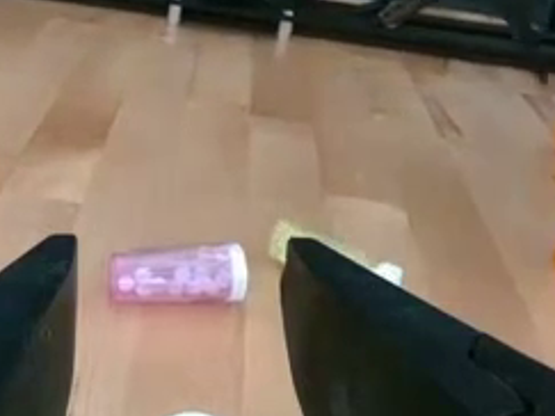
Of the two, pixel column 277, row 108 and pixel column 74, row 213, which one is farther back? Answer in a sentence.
Comparing pixel column 277, row 108 with pixel column 74, row 213, the object at greater depth is pixel column 277, row 108.
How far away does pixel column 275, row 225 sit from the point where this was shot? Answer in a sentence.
Pixel column 275, row 225 appears at a camera distance of 43 cm.
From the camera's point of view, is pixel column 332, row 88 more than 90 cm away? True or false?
False.
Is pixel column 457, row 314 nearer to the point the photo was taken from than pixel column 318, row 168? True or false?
True.
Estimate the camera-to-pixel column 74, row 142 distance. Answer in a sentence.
The distance from the camera to pixel column 74, row 142 is 46 cm.
